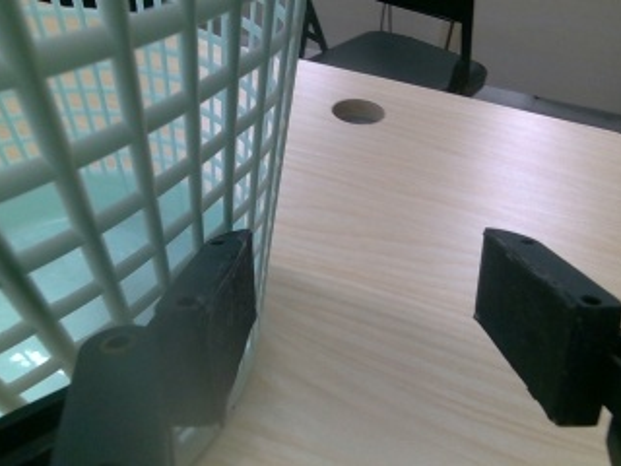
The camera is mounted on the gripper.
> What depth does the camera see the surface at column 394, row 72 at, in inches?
Approx. 40.0 inches.
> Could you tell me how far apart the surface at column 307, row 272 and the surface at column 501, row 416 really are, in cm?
Approx. 12.2 centimetres.
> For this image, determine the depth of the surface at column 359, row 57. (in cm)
Approx. 107.9 centimetres.
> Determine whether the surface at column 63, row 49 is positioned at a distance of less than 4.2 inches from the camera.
Yes.
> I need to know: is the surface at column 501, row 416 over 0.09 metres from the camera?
Yes.
